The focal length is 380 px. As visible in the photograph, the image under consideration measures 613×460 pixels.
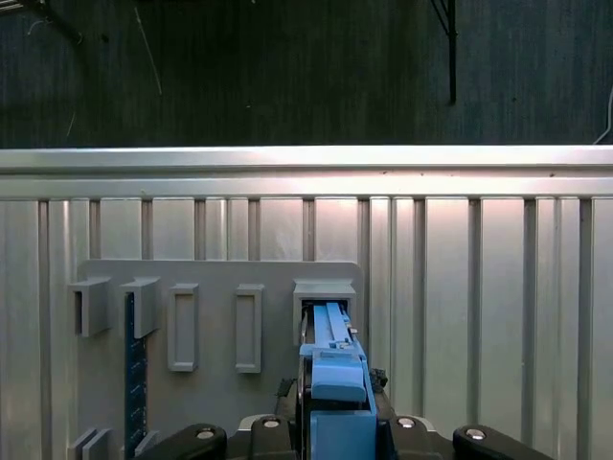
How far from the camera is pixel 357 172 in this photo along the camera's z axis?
0.275 m

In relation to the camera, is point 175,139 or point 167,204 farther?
point 175,139

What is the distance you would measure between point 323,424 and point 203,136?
108.7cm

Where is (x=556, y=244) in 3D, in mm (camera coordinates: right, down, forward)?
(180, 8, 271)

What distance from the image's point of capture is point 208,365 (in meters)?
0.269

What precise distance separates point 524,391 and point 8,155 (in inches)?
16.48

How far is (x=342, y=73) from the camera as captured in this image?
43.00 inches

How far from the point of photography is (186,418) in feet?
0.891

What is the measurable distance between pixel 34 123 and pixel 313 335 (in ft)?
4.245

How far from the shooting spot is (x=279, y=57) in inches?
43.11

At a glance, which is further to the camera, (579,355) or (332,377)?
(579,355)

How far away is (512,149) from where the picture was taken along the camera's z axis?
26.9 cm

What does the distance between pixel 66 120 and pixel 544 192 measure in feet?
4.145

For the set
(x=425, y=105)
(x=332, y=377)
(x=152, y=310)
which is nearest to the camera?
(x=332, y=377)

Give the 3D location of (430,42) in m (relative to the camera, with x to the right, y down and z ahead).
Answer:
(0.359, -0.555, 1.088)

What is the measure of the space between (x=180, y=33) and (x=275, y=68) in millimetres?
299

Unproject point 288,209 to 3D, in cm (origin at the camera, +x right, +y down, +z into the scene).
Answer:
(-1.3, -1.8, 27.5)

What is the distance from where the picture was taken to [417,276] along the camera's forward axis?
10.78 inches

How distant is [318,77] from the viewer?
1093 mm

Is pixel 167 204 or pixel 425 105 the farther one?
pixel 425 105

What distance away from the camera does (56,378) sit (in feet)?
0.920

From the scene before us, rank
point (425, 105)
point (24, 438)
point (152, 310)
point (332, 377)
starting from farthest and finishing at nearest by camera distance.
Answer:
1. point (425, 105)
2. point (24, 438)
3. point (152, 310)
4. point (332, 377)

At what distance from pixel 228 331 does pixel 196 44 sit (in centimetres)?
107.3
